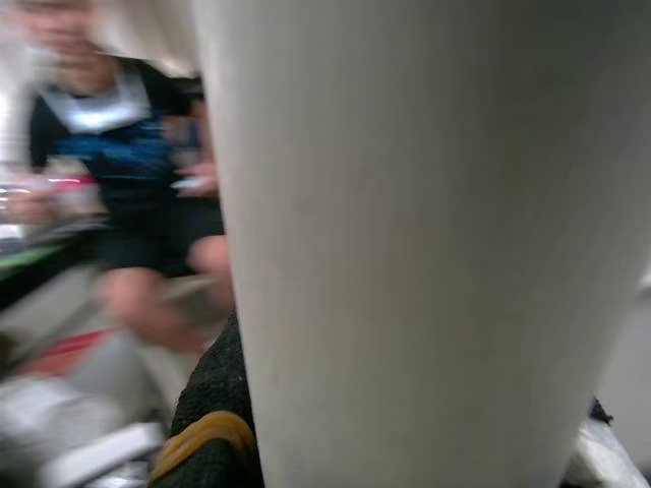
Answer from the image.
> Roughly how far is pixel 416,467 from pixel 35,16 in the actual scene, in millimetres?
1113
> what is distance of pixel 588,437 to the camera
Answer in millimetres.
61
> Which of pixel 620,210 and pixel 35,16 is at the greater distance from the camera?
pixel 35,16
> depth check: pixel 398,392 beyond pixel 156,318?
No
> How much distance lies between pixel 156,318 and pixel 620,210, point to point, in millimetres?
934
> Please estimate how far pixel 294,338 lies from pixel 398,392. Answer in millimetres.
14
